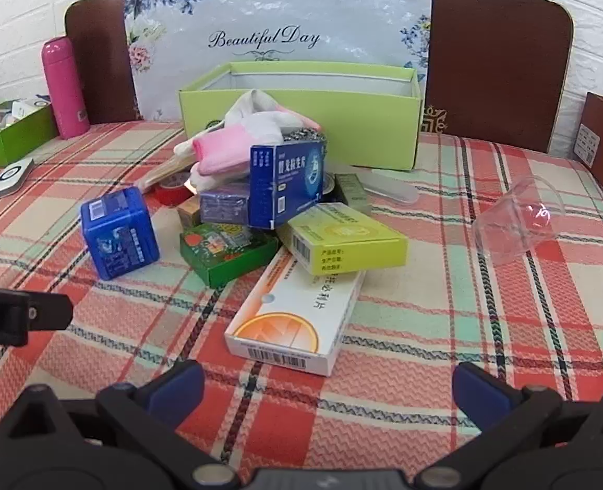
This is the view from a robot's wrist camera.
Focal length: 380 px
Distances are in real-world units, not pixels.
The spot at pixel (178,82) and the spot at pixel (582,121) are 25.6 inches apart.
The depth of the spot at pixel (70,351) is 9.3 inches.
With the spot at pixel (577,15) set to zero depth, the spot at pixel (582,121) sits at 2.8 inches.
Looking through the camera, the spot at pixel (23,310) is about 4.7 inches away.
Between the spot at pixel (34,315) and the spot at pixel (270,40), the nearer to the camera turns out to be the spot at pixel (34,315).
The distance of the spot at pixel (70,351) from the spot at pixel (270,40) is about 19.1 inches.
The Euclidean distance from the spot at pixel (23,310) to the spot at pixel (577,15) measures 26.8 inches.
The depth of the spot at pixel (178,82) is 23.1 inches.
